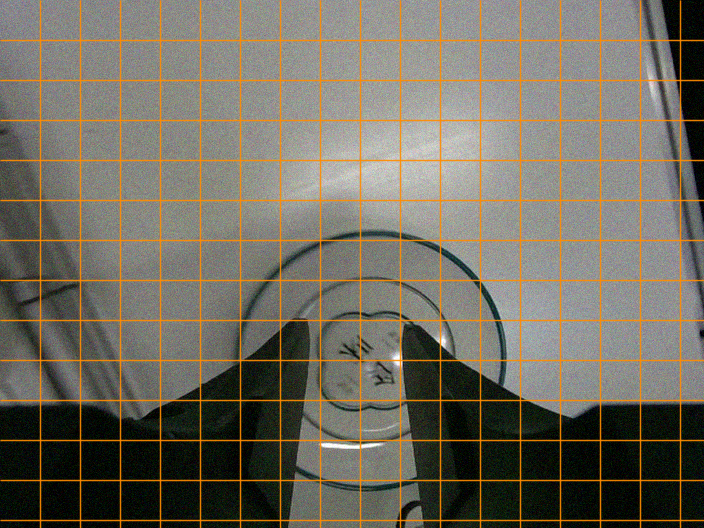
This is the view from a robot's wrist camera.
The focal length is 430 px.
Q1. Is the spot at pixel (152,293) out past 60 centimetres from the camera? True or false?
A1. False.

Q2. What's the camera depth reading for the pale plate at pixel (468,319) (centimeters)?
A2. 33.4 centimetres.

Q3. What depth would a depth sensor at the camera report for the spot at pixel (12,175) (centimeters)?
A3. 30.0 centimetres.

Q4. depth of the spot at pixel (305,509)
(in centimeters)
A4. 34.9 centimetres.

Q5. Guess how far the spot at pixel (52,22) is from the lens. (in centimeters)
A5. 28.8 centimetres.

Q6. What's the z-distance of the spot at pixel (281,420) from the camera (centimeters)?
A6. 9.8 centimetres.

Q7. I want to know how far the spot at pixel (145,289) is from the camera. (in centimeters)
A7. 31.6 centimetres.

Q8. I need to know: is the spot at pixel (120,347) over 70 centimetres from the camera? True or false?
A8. False.

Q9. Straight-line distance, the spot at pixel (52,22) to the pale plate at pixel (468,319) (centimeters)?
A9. 35.8 centimetres.

